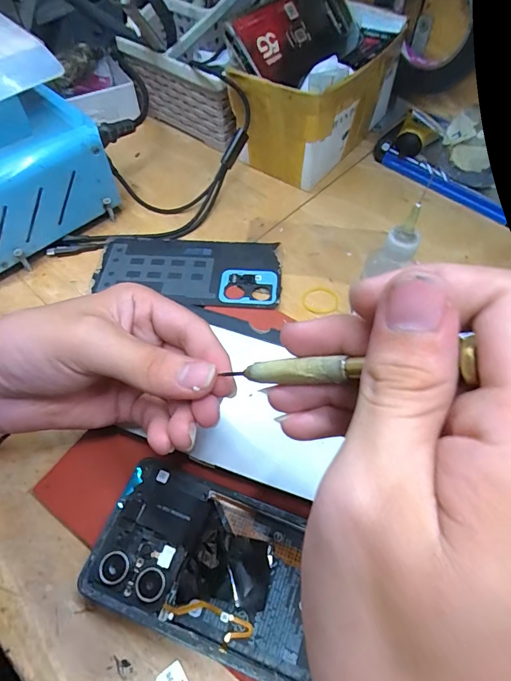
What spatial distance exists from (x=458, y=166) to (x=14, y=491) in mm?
451

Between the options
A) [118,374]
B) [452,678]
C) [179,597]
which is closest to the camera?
[452,678]

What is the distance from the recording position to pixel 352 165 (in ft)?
1.364

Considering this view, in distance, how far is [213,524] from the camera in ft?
0.716

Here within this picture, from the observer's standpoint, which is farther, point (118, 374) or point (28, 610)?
point (28, 610)

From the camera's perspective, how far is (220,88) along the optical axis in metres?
0.359

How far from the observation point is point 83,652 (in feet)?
0.660

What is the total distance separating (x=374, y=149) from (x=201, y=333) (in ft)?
1.104

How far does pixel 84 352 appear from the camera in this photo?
0.174m

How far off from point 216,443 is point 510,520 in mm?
193

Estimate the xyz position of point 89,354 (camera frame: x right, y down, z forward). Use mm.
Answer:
(-74, 6, 174)

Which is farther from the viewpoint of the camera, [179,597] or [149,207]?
[149,207]

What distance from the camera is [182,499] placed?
0.227 metres

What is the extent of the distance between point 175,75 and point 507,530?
0.447 metres

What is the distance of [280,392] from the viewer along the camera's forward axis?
0.151 metres

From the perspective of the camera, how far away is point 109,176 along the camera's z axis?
13.55 inches

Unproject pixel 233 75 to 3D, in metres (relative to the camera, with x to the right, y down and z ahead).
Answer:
(-0.019, -0.229, 0.334)

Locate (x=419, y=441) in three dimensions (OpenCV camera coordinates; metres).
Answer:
(0.039, 0.024, 0.093)

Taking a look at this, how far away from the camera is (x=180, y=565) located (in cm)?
20.8

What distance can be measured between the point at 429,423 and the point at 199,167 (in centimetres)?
38.2

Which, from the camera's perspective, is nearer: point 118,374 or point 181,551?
point 118,374

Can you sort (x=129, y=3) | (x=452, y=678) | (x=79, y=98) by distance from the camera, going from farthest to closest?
(x=79, y=98)
(x=129, y=3)
(x=452, y=678)

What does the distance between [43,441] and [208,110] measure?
340 millimetres
